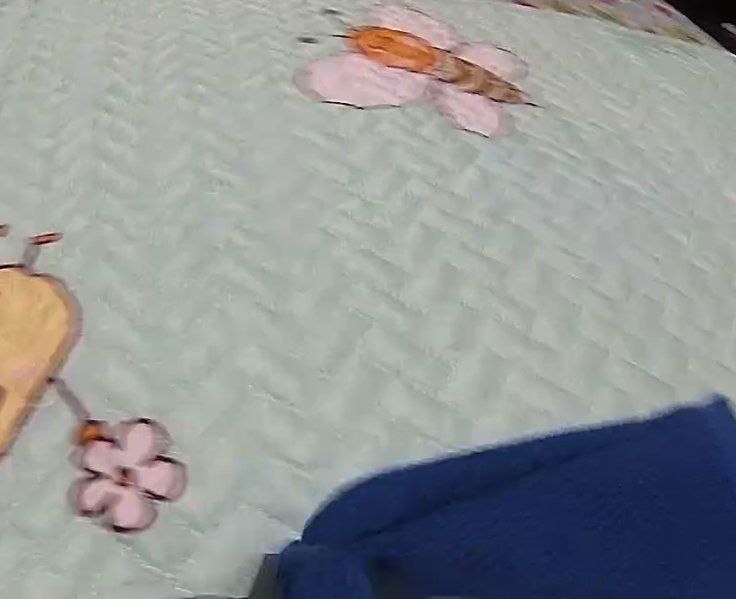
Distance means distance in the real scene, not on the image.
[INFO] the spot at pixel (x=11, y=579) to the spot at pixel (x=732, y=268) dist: 32.6 centimetres
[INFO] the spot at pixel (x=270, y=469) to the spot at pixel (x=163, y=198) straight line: 12.2 centimetres
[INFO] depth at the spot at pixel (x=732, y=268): 29.5 centimetres
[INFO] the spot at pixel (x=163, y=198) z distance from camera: 23.8 centimetres
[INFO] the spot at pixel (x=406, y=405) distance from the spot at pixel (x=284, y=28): 27.8 centimetres
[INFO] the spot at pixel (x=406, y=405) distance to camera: 19.1 centimetres
